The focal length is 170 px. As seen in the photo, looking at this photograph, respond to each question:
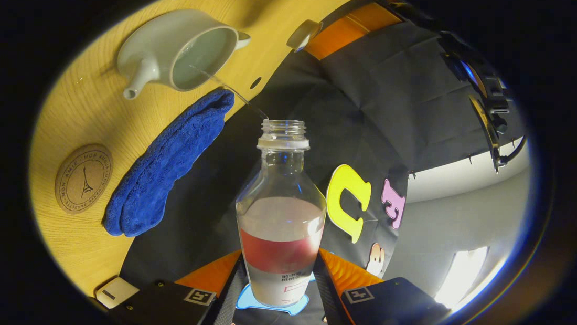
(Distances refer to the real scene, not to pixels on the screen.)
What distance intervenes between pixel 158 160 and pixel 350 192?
2.210ft

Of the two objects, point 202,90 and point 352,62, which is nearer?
point 202,90

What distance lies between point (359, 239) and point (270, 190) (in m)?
0.761

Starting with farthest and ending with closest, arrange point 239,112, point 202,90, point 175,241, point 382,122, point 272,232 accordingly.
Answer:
point 382,122 → point 239,112 → point 175,241 → point 202,90 → point 272,232

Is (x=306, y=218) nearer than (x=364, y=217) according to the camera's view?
Yes

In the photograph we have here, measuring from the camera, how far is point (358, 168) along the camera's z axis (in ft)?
2.270

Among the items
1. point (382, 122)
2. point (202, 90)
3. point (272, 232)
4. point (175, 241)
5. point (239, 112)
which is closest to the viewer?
point (272, 232)

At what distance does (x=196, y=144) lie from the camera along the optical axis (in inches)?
10.99

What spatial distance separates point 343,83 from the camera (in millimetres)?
622

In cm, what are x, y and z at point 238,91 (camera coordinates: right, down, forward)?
(-12.8, -22.0, 40.0)

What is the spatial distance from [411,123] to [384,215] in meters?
0.587

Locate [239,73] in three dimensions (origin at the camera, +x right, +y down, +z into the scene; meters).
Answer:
(-0.102, -0.228, 0.314)

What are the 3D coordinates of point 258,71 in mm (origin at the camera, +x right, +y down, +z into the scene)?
(-78, -298, 412)

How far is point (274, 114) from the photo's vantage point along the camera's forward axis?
1.969ft

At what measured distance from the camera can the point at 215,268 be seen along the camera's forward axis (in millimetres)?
90

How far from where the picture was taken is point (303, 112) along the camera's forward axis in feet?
2.020

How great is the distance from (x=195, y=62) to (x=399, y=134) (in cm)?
89.2

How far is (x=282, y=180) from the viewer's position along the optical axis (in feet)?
0.324

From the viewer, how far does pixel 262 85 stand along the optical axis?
0.546 meters

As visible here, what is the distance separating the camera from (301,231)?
0.087 metres

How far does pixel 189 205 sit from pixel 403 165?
3.253ft

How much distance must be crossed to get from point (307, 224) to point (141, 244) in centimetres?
46.6

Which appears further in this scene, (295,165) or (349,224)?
(349,224)
